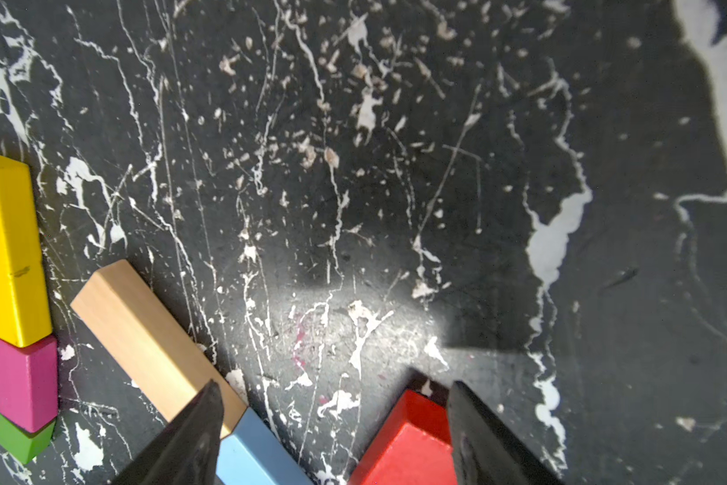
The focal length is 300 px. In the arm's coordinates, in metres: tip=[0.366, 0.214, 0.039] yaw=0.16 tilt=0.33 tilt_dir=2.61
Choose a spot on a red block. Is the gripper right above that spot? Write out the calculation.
Red block: at (406, 446)
Going straight down, the gripper lands at: (355, 345)
Gap right in the picture ~ 0.023 m
Gap up in the picture ~ -0.026 m
Picture right, in the arm's axes = (cos(yaw), sin(yaw)) = (cos(0.16), sin(0.16)) = (0.987, 0.159)
Picture up, in the arm's axes = (-sin(yaw), cos(yaw)) = (-0.159, 0.987)
Move = gap right * picture right + gap up * picture up = 0.023 * (0.987, 0.159) + (-0.026) * (-0.159, 0.987) = (0.027, -0.022) m
Goal = tip + move = (0.366, 0.214) + (0.027, -0.022) = (0.393, 0.192) m
Distance to move = sqrt(0.027**2 + (-0.022)**2) = 0.035 m
Lined up (within 0.02 m)? 0.035 >= 0.02, so no
